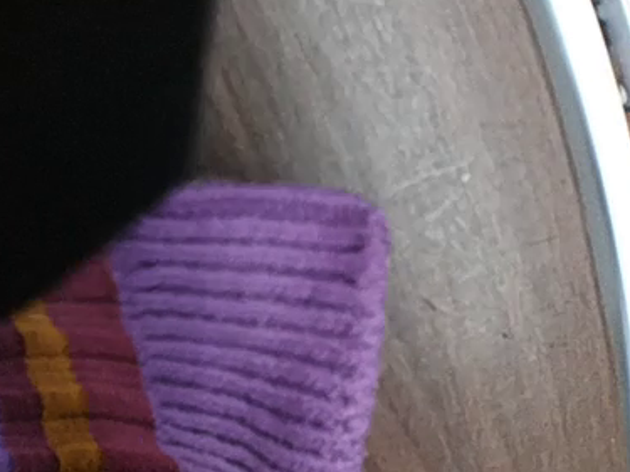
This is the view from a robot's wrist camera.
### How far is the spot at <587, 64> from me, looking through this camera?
Approx. 10.0 centimetres.

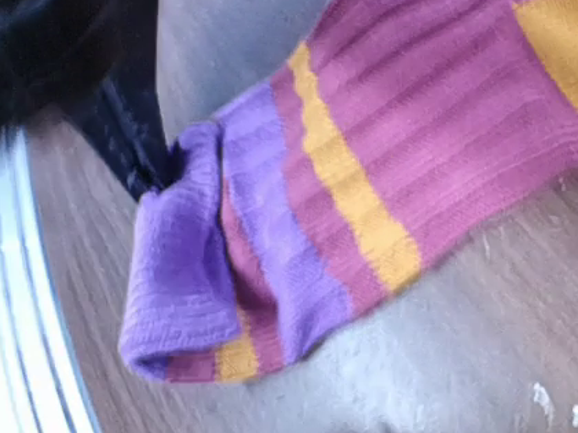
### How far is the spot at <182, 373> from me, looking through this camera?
Approx. 11.6 centimetres.

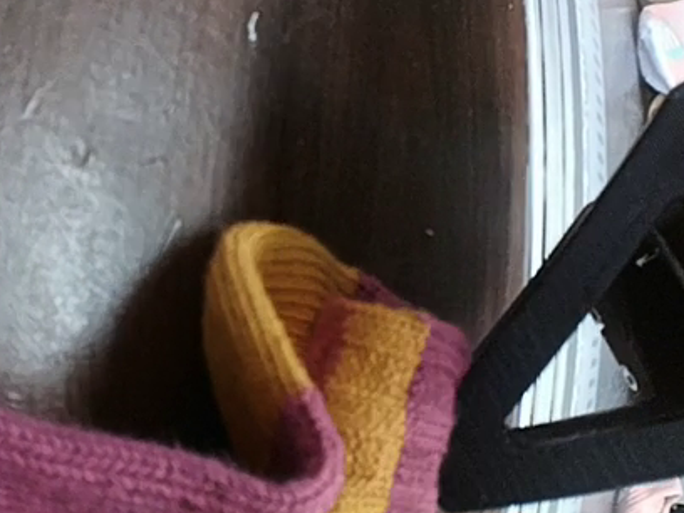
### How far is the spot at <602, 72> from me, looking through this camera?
Approx. 29.8 centimetres.

